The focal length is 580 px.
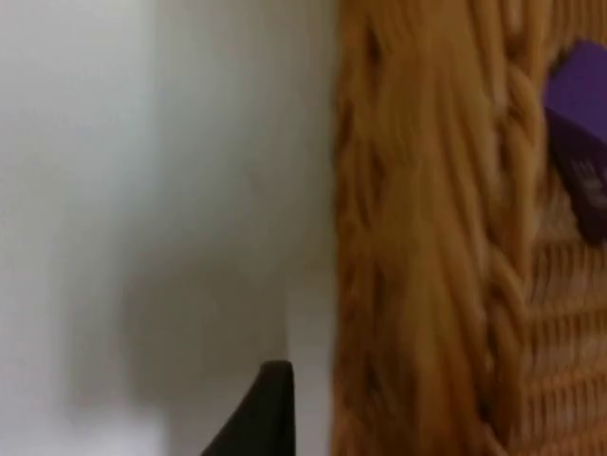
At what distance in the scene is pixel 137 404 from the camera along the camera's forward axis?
12.2 cm

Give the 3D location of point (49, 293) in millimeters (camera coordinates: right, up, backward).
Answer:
(-48, -10, -110)

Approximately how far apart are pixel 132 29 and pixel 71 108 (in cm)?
2.0

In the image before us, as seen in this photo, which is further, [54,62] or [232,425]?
[54,62]

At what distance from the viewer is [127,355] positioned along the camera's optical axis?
11.9 centimetres

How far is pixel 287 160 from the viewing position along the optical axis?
5.33 inches

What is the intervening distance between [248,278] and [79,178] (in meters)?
0.04

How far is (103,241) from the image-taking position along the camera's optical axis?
4.52 inches

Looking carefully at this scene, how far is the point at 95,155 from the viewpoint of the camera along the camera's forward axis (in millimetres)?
113

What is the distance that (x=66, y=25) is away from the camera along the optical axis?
10.9 centimetres

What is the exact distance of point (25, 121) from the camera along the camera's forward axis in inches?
4.17

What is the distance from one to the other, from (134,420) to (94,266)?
1.31 inches

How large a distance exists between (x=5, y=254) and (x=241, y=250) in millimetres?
47

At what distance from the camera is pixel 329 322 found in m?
0.15

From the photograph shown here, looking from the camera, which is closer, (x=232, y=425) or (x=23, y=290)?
(x=232, y=425)

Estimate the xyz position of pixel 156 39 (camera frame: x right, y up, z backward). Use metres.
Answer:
(-0.030, 0.040, -0.117)

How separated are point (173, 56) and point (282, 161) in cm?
3.3

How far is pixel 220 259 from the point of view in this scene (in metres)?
0.13

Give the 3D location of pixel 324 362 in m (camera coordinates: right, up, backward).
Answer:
(0.004, -0.031, -0.147)
